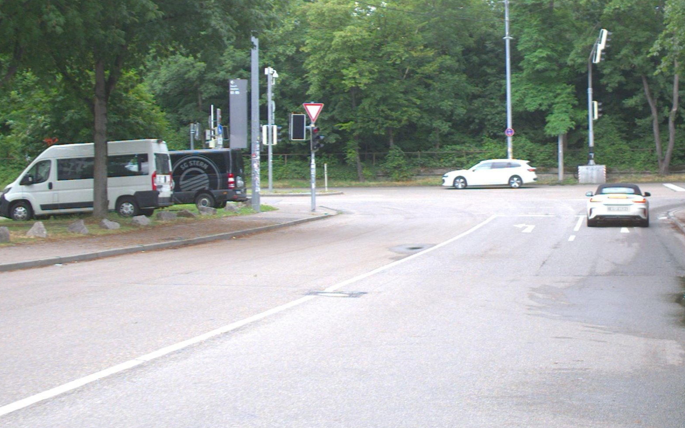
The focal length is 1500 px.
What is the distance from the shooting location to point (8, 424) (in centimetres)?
944

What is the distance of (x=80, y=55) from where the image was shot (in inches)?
1475

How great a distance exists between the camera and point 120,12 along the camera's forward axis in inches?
1490

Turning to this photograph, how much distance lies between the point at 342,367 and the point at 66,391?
270 cm

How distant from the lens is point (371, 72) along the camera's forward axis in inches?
3102

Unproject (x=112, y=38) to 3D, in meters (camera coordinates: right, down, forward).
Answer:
(-5.80, -4.39, 37.70)

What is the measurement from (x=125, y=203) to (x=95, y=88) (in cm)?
457

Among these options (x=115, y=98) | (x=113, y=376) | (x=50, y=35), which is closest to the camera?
(x=113, y=376)

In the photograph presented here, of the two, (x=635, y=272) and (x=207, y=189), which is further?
(x=207, y=189)

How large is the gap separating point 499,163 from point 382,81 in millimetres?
7472

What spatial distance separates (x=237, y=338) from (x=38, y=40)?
21280mm

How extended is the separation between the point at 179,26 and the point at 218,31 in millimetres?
1046

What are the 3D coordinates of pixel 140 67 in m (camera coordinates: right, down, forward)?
(-5.87, -4.21, 43.52)

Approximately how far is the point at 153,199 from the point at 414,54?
34.4 m

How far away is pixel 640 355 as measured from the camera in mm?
13770

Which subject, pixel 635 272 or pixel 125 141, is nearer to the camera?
pixel 635 272

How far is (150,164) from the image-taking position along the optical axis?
46385mm

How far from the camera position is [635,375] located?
1247 centimetres

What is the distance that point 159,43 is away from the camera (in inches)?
1579

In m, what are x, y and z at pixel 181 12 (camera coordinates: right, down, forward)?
(-4.33, -5.37, 40.12)

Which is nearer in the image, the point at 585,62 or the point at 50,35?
the point at 50,35

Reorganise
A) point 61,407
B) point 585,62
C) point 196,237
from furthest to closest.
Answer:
point 585,62 → point 196,237 → point 61,407

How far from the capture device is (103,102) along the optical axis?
141 feet
